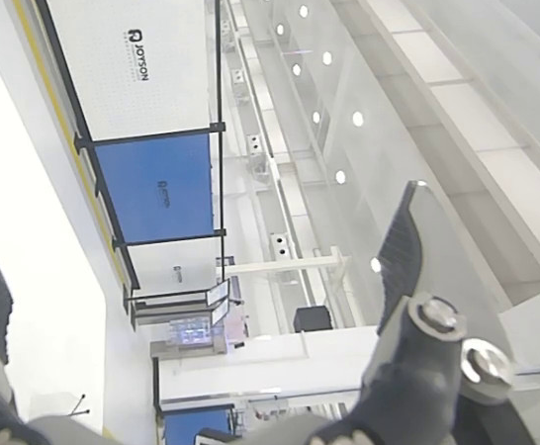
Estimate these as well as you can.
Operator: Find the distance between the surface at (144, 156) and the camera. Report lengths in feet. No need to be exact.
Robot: roughly 8 ft
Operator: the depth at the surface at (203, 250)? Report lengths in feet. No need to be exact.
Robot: roughly 11 ft
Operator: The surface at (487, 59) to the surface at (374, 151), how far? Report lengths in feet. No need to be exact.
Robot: roughly 5 ft
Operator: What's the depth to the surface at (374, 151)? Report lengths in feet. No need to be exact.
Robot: roughly 18 ft
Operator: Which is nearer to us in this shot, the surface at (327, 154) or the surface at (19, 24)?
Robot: the surface at (19, 24)
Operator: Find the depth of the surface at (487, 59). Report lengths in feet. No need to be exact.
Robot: roughly 15 ft
